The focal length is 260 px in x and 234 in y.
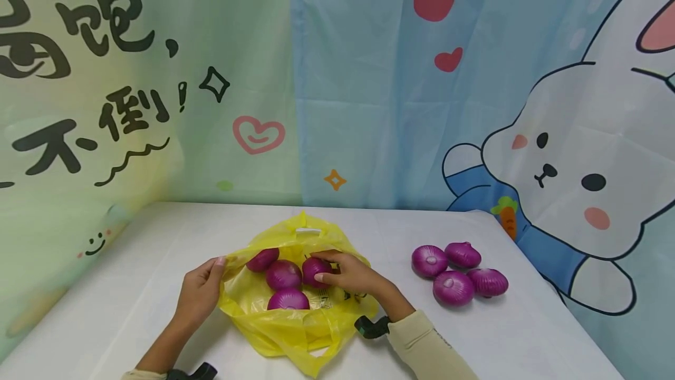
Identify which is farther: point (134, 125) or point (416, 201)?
point (416, 201)

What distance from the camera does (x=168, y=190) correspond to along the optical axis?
69.5 cm

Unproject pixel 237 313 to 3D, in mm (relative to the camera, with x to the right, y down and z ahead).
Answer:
(-148, 223, 424)

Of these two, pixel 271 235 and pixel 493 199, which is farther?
pixel 493 199

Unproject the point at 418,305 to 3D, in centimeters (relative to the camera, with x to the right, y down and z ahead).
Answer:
(18.0, 25.5, 52.0)

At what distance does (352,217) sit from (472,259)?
31.2cm

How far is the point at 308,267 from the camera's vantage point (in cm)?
51.7

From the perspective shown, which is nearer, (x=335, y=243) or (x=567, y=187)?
(x=335, y=243)

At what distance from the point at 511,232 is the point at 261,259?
66.4 cm

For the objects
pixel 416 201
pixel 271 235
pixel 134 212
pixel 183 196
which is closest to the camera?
pixel 271 235

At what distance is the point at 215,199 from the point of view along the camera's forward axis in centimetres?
75.7

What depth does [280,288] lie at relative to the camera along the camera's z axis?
487mm

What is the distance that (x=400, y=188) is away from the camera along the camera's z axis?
757 mm

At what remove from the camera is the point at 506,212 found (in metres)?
0.754

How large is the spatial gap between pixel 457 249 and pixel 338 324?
0.327 metres

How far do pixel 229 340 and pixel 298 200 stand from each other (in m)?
0.424

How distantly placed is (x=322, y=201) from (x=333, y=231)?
291 millimetres

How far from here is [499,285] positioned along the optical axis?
50.8cm

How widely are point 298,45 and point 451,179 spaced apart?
55.9 centimetres

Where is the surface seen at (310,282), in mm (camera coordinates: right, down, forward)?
(-34, 196, 499)

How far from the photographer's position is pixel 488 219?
75.4 cm

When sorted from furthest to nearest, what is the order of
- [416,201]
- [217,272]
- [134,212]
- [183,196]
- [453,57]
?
[416,201]
[183,196]
[134,212]
[453,57]
[217,272]

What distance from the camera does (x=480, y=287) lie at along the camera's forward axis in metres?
0.509
